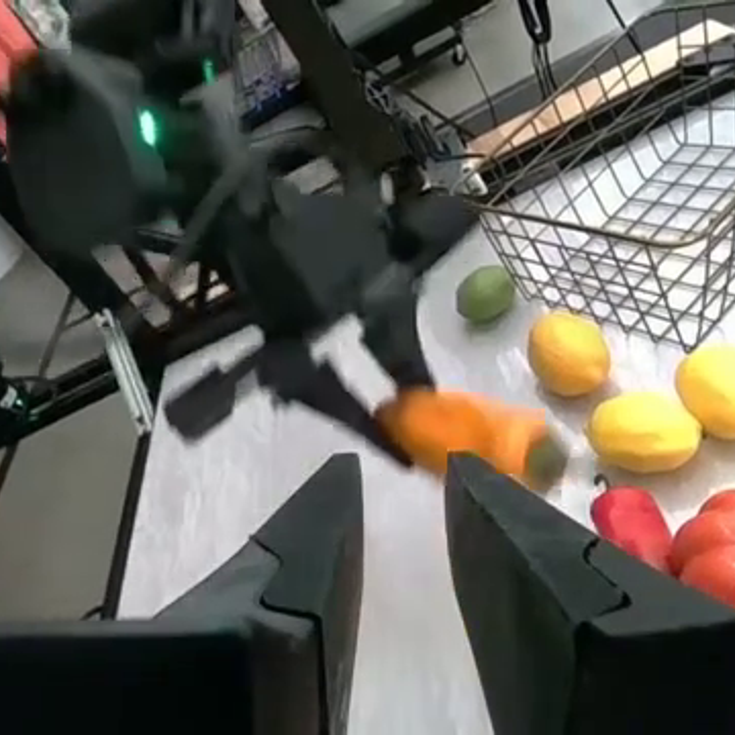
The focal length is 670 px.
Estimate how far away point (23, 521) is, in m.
2.34
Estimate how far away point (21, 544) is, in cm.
224.6
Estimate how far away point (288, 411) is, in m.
0.67
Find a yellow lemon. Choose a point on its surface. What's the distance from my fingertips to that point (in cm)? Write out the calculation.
Where the fingertips would meet: at (404, 484), depth ≈ 10.9 cm
Yellow lemon: at (644, 431), depth ≈ 40.9 cm
Forward = object depth − fingertip depth = 40.9 − 10.9 = 30.0 cm
Right of the fingertips ≈ 17.8 cm
Down from the fingertips ≈ 1.9 cm
Straight-line distance = √(forward² + right² + down²) = √(30.0² + 17.8² + 1.9²) = 34.9 cm
